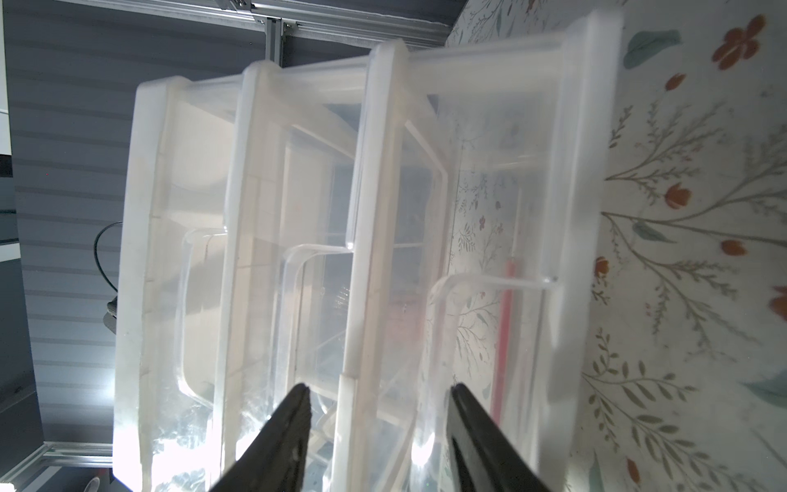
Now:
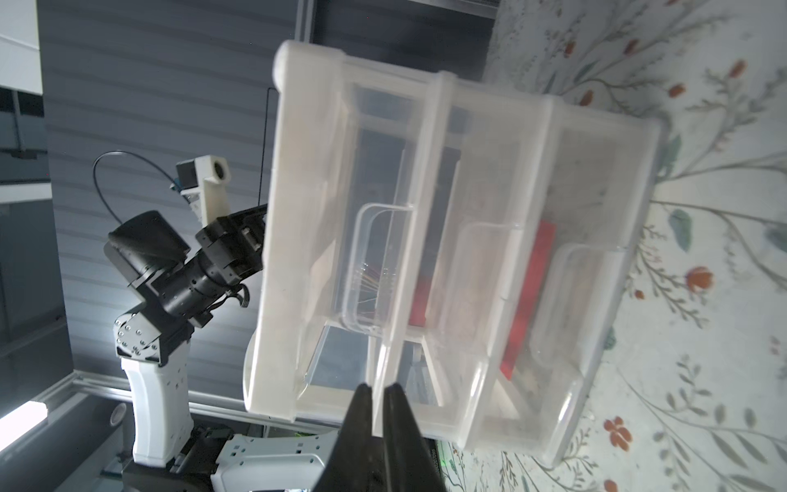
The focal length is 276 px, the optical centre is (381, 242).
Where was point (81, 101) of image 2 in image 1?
[51, 160]
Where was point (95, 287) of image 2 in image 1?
[69, 346]
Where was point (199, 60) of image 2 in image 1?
hidden
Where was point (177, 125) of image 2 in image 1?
hidden
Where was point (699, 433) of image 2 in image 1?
[619, 388]
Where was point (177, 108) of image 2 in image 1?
hidden
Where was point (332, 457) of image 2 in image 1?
on the gripper
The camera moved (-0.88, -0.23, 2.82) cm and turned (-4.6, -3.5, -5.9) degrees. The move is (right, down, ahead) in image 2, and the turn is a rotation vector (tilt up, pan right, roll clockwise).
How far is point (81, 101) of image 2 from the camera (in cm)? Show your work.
Same point in image 1: (51, 160)
Lens distortion: small, but non-square pixels can throw off triangulation
Depth by eye: about 58.1 cm
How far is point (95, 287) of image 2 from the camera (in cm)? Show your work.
Same point in image 1: (69, 346)
Lens distortion: small
Without the rotation = (69, 346) rotated by (4.6, 3.5, 5.9) degrees = (104, 287)
Parallax in x = 104 - 95 = 9 px, too small to triangulate
Depth by eye: about 66.0 cm
